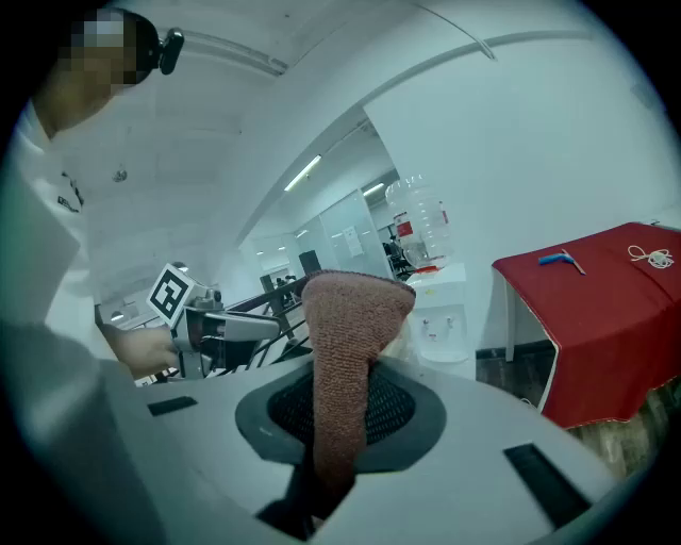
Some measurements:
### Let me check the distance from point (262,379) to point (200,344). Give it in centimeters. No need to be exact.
22

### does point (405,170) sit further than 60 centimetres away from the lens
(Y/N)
Y

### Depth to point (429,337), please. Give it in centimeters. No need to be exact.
68

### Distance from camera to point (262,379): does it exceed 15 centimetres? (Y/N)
N

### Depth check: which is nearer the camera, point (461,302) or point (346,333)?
point (346,333)

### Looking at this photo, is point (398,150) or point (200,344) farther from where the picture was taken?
point (398,150)

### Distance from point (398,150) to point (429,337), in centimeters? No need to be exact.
119

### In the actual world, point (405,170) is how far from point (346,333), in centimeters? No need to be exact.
122

